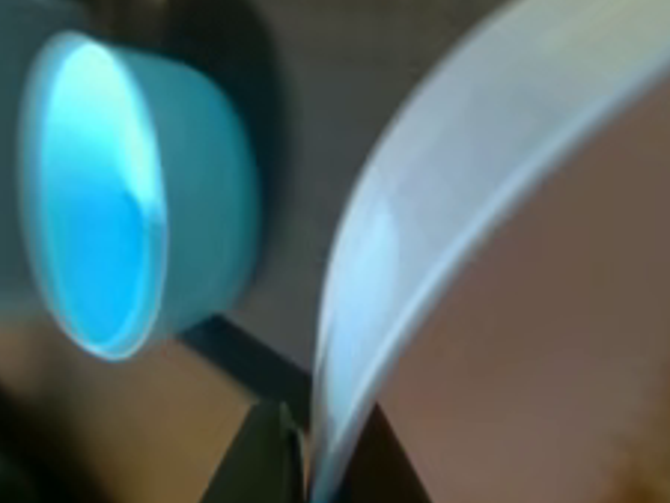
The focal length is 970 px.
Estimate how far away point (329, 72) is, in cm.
31.6
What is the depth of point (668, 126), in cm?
12.3
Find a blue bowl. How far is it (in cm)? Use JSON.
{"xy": [120, 239], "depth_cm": 40.4}
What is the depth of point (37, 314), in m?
0.549
